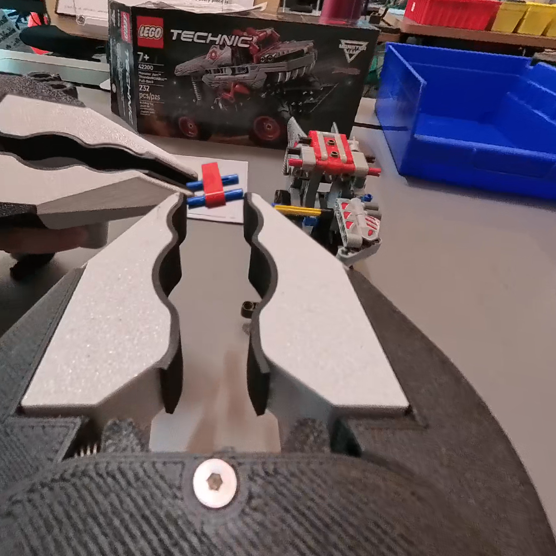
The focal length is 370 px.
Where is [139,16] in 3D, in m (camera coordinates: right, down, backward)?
(-0.148, -0.280, -0.335)

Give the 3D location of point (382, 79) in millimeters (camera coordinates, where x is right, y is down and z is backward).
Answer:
(159, -320, -576)

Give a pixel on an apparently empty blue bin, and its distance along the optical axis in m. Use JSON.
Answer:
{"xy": [505, 123], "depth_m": 0.604}

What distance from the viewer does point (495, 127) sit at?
627mm

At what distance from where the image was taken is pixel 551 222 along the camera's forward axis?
1.349ft

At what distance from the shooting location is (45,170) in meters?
0.135

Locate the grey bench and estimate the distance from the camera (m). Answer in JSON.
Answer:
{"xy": [486, 335], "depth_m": 0.272}

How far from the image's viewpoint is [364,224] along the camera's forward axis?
214 mm

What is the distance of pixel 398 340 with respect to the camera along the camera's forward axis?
8.2cm

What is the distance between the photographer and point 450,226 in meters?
0.372

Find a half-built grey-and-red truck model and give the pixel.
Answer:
(328, 180)

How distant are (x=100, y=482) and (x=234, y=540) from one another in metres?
0.019

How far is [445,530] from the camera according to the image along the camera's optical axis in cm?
5.5

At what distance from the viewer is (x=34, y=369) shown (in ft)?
0.211

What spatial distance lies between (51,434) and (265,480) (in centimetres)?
3.4
